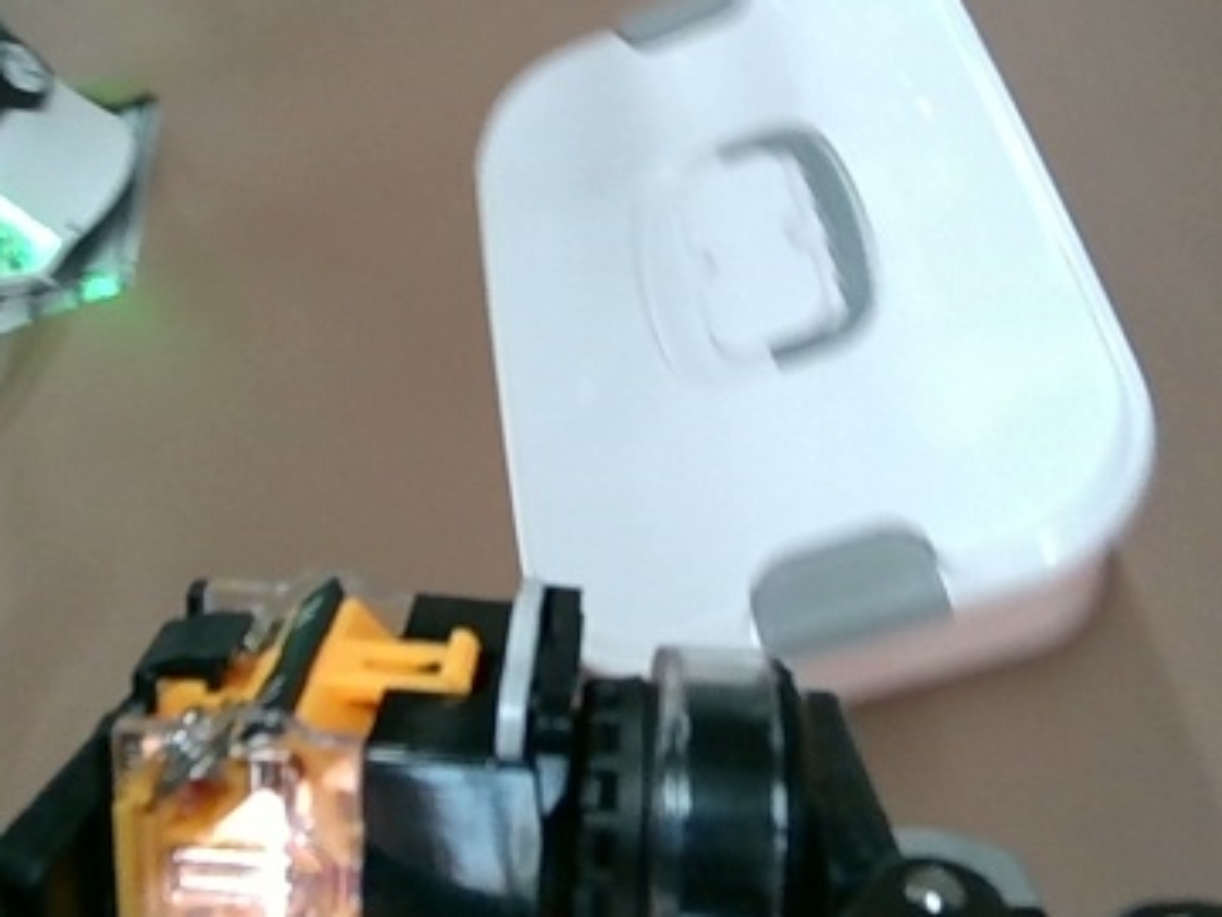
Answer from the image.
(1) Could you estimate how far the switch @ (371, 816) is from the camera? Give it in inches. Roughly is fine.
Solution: 5 inches
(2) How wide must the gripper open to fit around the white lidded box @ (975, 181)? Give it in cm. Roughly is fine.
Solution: 24 centimetres
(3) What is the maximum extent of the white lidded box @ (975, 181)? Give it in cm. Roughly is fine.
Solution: 33 centimetres
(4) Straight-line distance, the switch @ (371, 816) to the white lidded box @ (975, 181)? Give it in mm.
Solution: 453 millimetres
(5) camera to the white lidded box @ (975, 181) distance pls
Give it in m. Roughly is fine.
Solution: 0.53 metres
